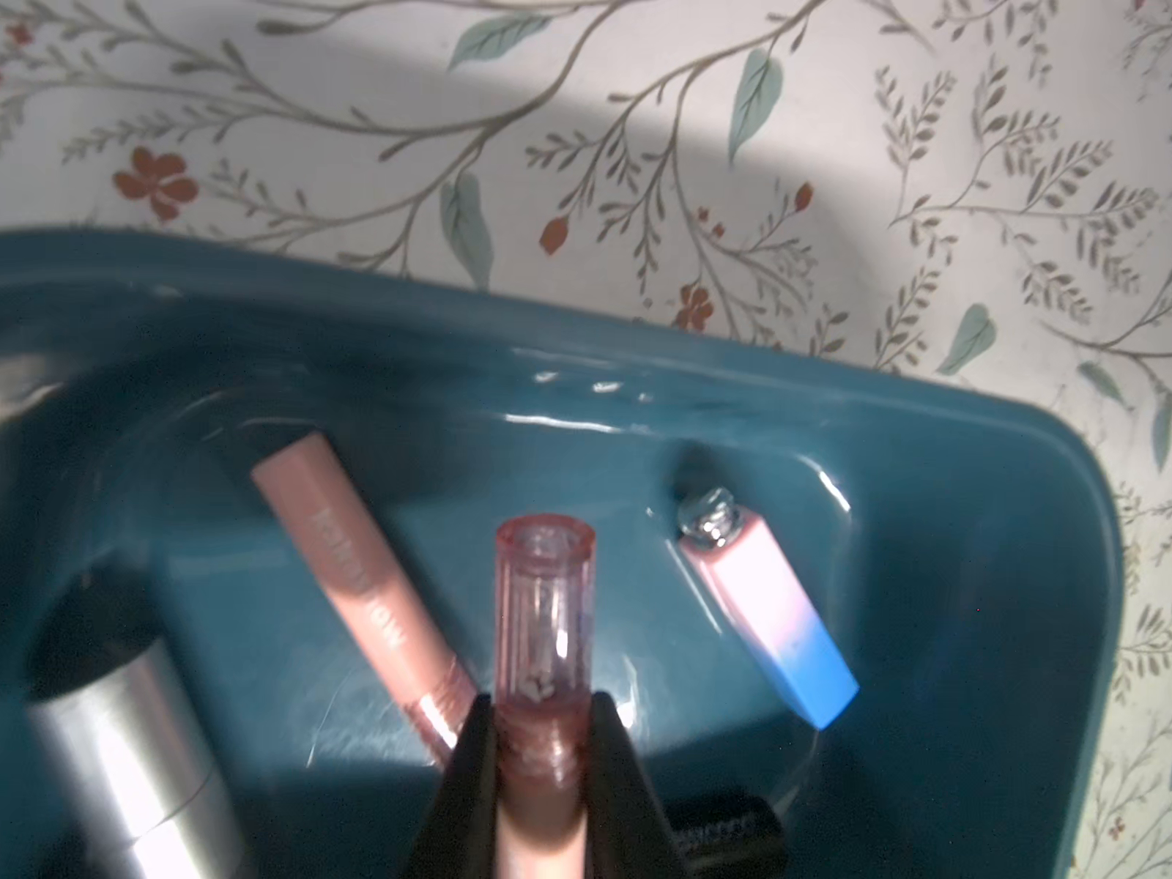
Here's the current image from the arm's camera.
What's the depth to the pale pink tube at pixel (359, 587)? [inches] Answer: Around 4.4 in.
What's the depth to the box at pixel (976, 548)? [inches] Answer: Around 5.0 in.
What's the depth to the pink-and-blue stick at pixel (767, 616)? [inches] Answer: Around 5.4 in.
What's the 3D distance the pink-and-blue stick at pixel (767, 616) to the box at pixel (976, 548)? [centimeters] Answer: Around 5.4 cm.
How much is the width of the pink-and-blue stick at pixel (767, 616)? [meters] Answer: Around 0.021 m.
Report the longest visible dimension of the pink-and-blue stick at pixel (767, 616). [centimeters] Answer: Around 7.7 cm.
